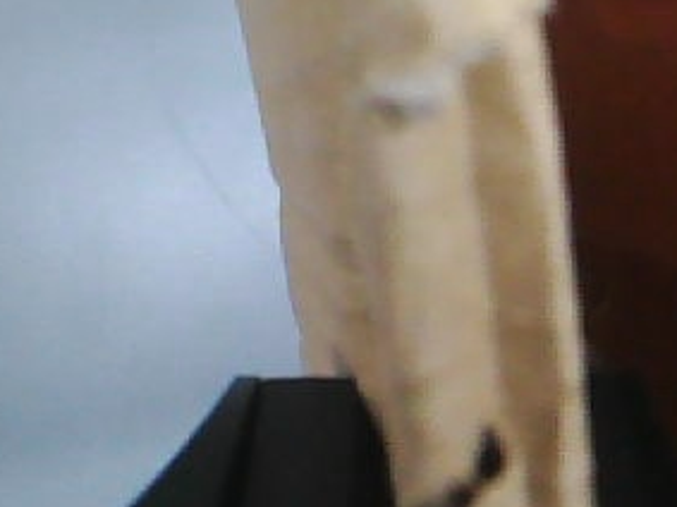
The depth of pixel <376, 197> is 7.9 centimetres.
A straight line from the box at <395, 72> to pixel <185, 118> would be 100.9 centimetres long.
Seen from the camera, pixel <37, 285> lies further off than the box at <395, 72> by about 100.7 centimetres.
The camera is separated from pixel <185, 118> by 107.0 centimetres.
